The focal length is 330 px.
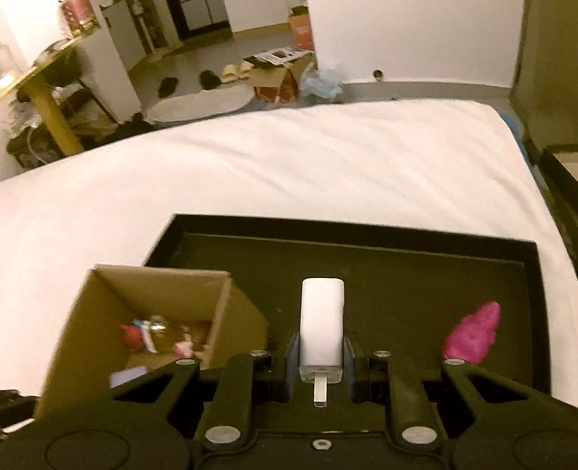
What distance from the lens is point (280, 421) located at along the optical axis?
255 mm

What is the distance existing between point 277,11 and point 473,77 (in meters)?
1.635

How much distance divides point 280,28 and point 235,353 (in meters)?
2.635

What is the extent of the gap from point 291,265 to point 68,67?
1.619 meters

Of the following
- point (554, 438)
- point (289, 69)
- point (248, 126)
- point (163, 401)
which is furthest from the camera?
point (289, 69)

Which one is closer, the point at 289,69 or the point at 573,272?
the point at 573,272

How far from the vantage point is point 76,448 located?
0.145 feet

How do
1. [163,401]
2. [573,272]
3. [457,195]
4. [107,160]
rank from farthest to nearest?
[107,160] > [457,195] > [573,272] > [163,401]

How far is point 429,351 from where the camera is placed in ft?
0.866

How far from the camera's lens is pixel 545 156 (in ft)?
1.250

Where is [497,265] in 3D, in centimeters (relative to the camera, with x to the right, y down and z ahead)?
(21.6, 2.9, 29.9)

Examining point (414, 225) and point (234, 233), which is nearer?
point (414, 225)

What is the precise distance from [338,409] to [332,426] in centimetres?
1.6

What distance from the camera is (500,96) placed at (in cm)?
126.0

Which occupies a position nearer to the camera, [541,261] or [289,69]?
[541,261]

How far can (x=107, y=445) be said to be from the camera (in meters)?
0.047

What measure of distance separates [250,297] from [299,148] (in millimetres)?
247

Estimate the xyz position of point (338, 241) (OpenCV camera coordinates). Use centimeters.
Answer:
(5.3, 0.7, 35.9)

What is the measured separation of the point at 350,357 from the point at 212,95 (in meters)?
1.849

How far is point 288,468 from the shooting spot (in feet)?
0.150

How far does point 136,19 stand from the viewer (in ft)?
7.774

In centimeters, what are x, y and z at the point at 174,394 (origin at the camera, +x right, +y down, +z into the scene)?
(-2.7, 3.6, 6.8)

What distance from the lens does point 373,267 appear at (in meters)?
0.334
